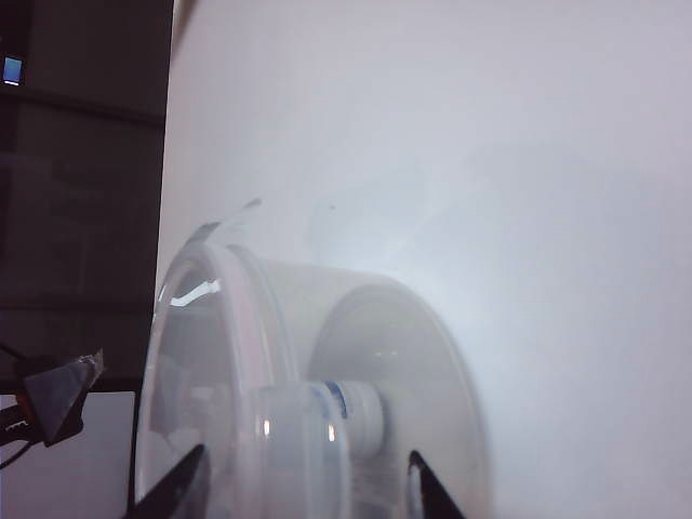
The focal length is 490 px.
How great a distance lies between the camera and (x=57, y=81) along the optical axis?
8.310 ft

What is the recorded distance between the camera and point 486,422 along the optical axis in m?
0.160

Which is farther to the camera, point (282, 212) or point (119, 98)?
point (119, 98)

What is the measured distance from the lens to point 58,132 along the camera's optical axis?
2.512 metres

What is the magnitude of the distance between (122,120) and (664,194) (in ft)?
9.616

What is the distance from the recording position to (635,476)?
0.118 metres

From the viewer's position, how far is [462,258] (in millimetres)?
176

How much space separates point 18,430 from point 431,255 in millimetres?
299

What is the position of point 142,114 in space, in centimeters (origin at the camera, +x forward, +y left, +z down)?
(269.2, 114.4, -78.4)

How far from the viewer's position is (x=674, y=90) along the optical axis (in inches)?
4.59

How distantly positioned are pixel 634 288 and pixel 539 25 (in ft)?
0.286

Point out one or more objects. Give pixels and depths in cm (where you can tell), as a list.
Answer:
- bottle (346,415)
- box (325,369): 25.9 cm

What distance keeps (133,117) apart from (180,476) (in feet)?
9.641

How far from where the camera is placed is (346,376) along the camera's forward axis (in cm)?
24.0

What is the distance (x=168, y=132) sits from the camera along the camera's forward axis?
80.2 centimetres

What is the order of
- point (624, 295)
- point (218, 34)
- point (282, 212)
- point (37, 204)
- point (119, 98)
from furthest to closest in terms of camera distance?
point (119, 98) → point (37, 204) → point (218, 34) → point (282, 212) → point (624, 295)

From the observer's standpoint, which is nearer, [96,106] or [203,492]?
[203,492]

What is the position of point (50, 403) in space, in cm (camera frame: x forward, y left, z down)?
(31.0, 19.0, 9.2)
